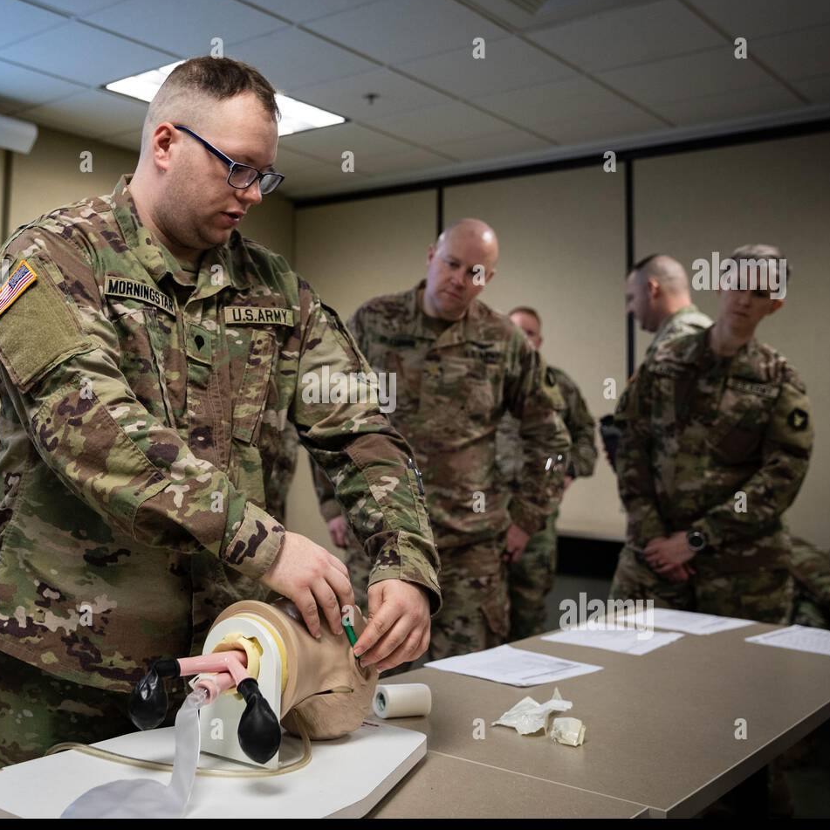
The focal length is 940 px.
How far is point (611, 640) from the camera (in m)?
2.115
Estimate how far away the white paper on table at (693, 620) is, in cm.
237.1
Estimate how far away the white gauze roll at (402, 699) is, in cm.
139.3
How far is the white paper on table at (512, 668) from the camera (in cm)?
179.2
